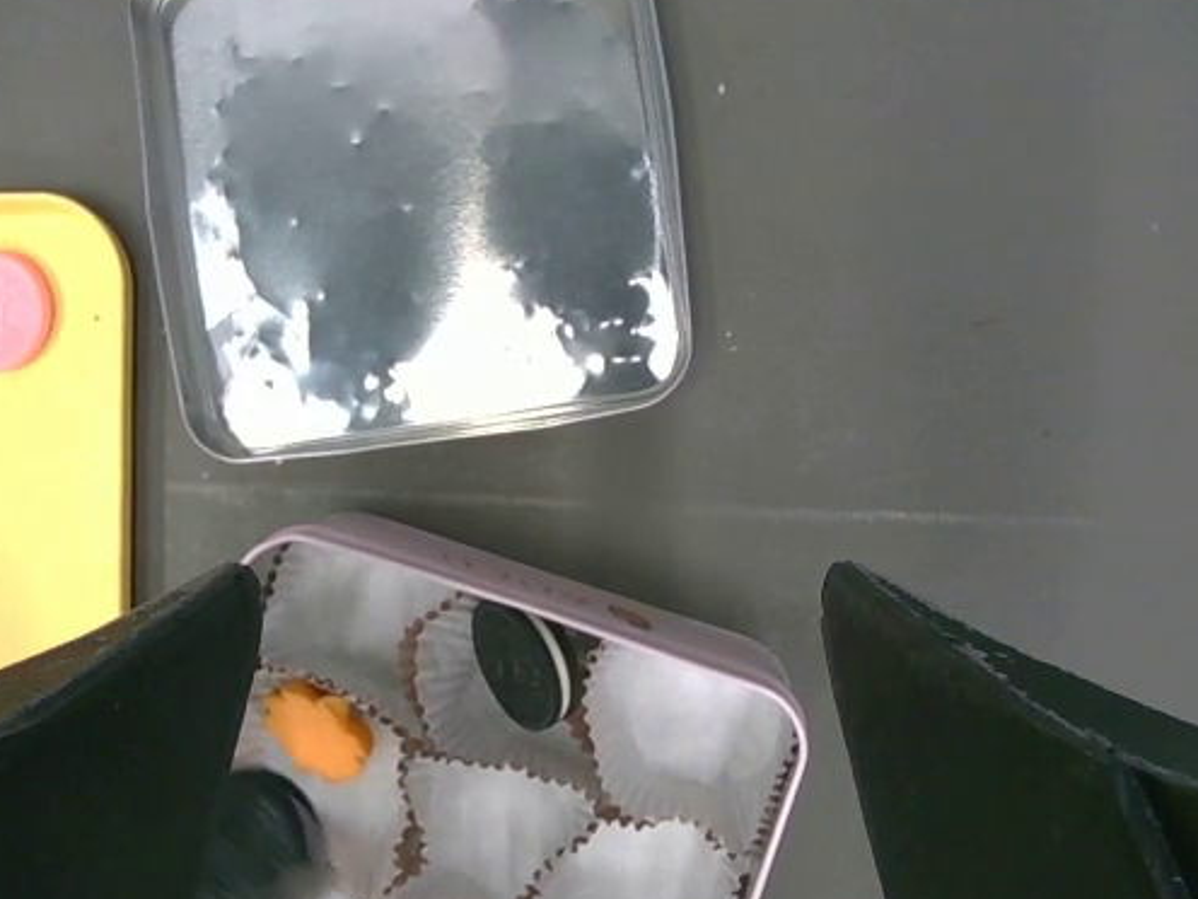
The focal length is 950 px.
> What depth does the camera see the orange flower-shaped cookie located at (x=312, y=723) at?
Its depth is about 32 cm.
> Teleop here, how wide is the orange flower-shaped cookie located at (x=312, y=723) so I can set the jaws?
Just about 4 cm.
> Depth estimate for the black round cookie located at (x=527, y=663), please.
Roughly 30 cm.
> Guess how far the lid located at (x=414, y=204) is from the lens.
The camera is 34 cm from the lid located at (x=414, y=204).
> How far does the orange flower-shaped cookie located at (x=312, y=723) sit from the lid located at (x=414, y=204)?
Straight line: 18 cm.
